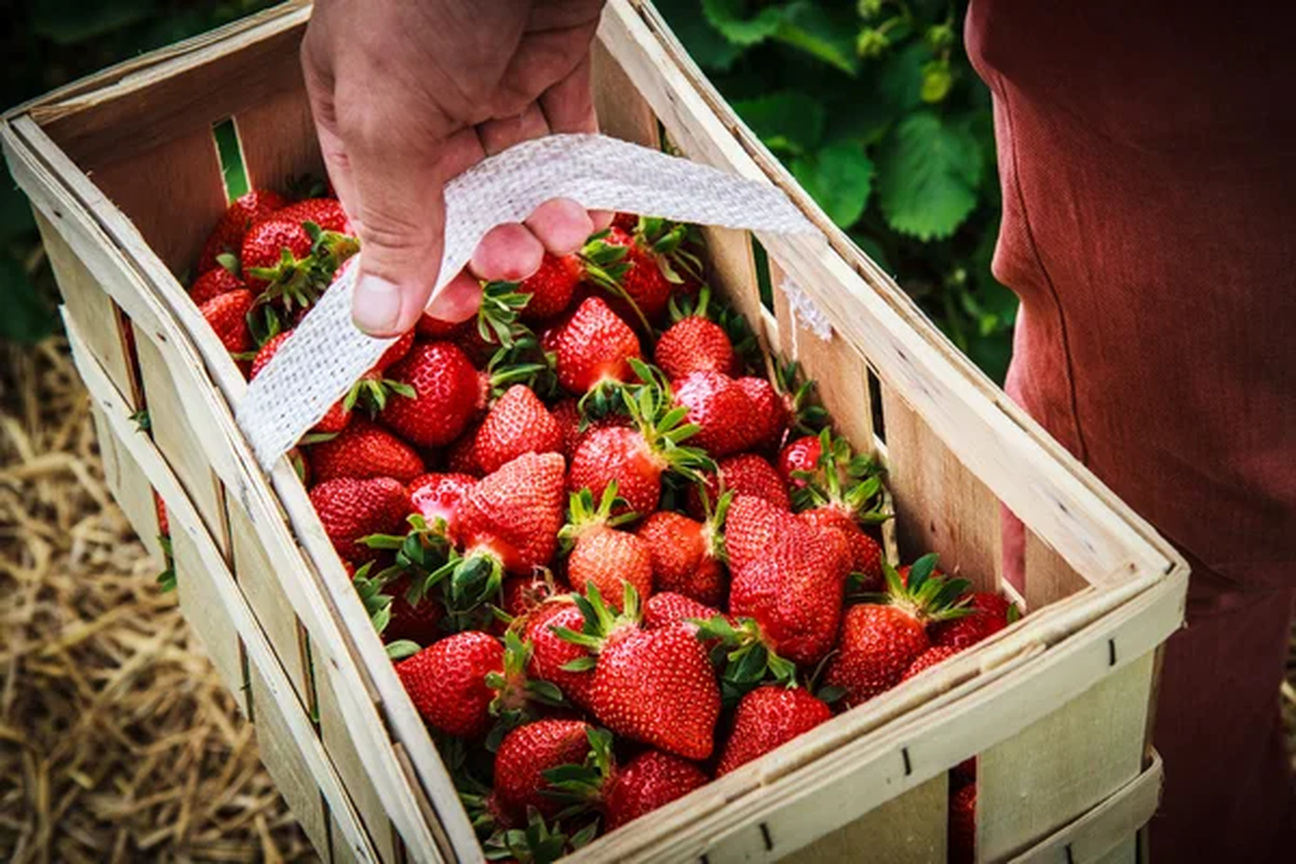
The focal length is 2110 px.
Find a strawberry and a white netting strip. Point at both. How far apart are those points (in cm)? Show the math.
Strawberry: pixel (649, 679), depth ≈ 60.5 cm
White netting strip: pixel (467, 223), depth ≈ 62.5 cm
Gap across the image ≈ 14.3 cm
Depth gap = 62.5 − 60.5 = 2.0 cm
Distance = √(gap across the image² + depth gap²) = √(14.3² + 2.0²) = 14.4 cm
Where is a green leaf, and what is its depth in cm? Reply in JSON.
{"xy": [927, 176], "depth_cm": 97.3}
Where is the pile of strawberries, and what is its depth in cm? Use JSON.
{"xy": [595, 523], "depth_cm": 67.2}
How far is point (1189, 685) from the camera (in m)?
0.759
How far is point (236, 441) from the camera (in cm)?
63.1
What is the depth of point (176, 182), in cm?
77.9
